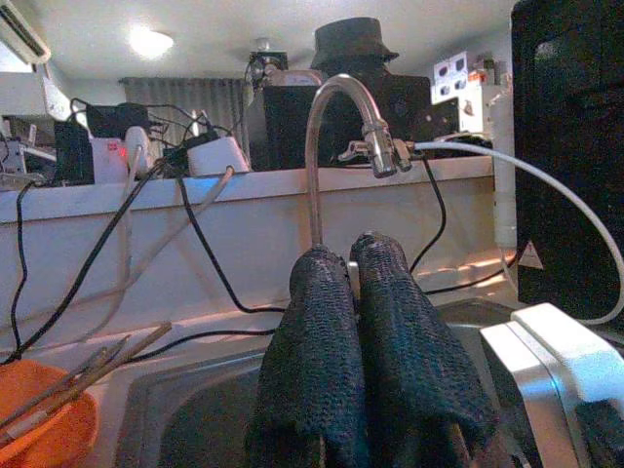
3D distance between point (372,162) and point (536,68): 0.304 meters.
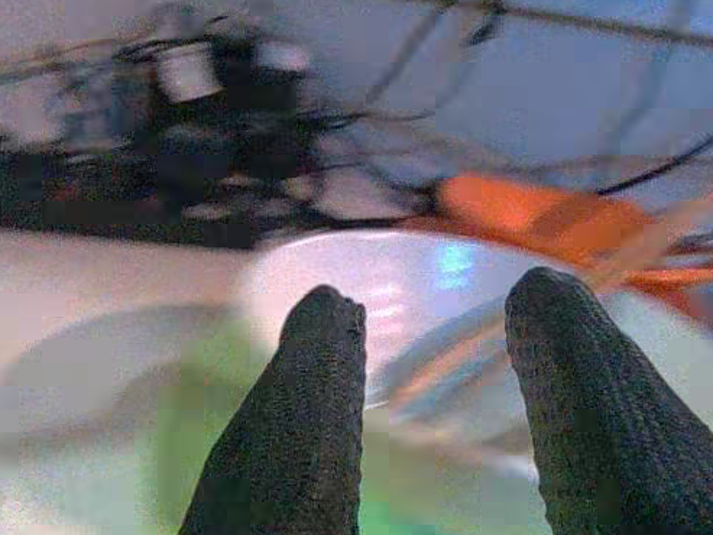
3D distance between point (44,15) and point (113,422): 0.467 meters.
